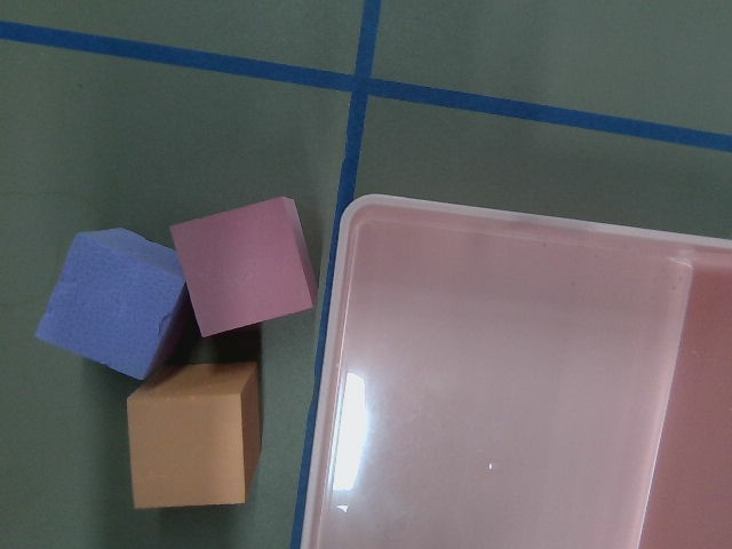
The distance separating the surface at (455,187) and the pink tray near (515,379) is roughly 132 mm.
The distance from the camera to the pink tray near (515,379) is 347 mm.
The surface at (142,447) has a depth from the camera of 282 mm.
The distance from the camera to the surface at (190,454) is 285 mm.
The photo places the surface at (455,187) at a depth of 331 mm.
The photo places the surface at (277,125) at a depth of 321 mm.
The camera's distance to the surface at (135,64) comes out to 313 mm.
